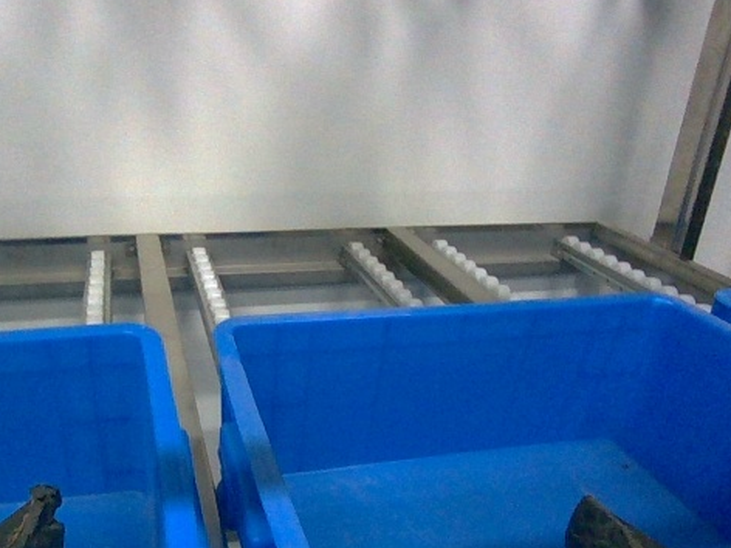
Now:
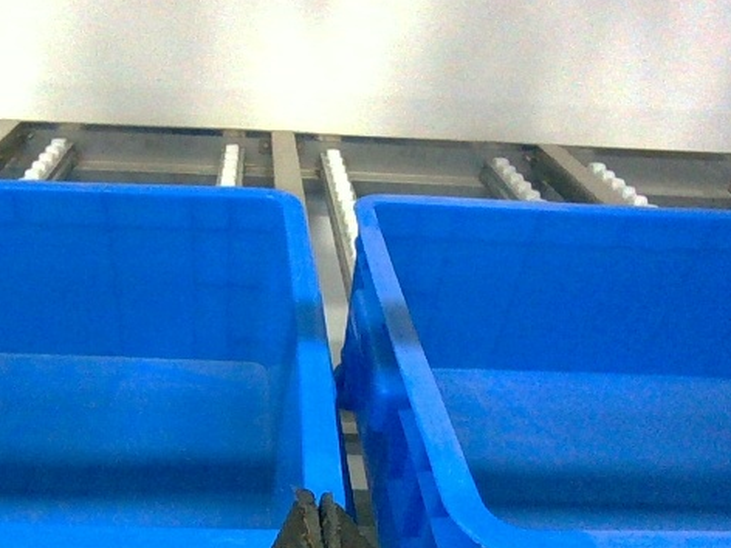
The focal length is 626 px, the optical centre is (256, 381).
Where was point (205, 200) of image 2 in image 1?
[63, 341]
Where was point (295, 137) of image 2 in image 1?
[159, 238]
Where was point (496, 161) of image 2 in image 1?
[352, 246]
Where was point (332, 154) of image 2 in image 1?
[197, 251]
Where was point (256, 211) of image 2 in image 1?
[117, 347]
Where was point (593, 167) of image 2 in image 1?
[437, 245]
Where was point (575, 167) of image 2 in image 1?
[421, 247]
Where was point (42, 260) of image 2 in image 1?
out of view
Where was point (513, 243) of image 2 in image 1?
[367, 349]
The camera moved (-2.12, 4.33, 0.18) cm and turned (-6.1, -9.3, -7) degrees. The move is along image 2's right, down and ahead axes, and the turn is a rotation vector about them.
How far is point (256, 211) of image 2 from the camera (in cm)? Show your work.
In image 1: (117, 347)
Lens distortion: small
With the camera's turn undone = (117, 347) rotated by (6.1, 9.3, 7) degrees = (229, 271)
Parallax in y = 271 - 211 = 60 px
Pixels from centre = 271 - 381 = -110 px
Depth = (focal length * move down - pixels from centre * move ahead) / parallax = (626 * 4.33 - (-110) * 0.18) / 60 = (2710.58 - (-19.8)) / 60 = 2730.38 / 60 = 45.5 cm
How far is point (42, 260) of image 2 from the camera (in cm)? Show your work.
In image 1: out of view, so can't triangulate
Depth ≈ 48.0 cm
